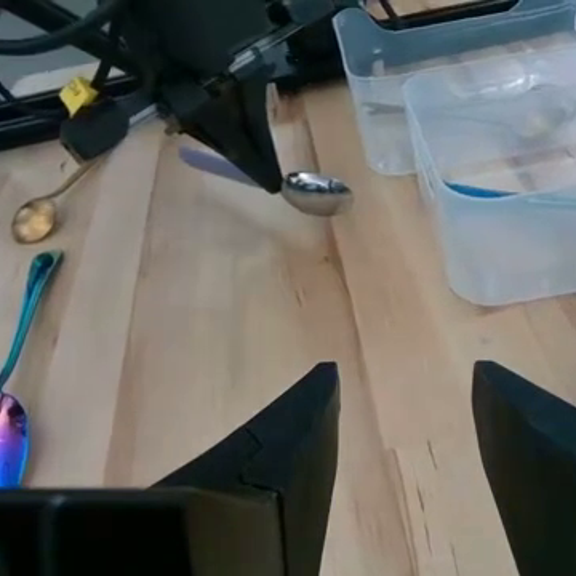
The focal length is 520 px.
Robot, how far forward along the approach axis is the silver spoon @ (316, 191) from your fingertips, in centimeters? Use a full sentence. The silver spoon @ (316, 191) lies ahead of the gripper tips, along the gripper axis, by 25.1 cm.
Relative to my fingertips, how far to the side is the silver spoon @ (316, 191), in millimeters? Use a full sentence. For the fingers to line up with the silver spoon @ (316, 191), the hand should shift 44 mm to the left.
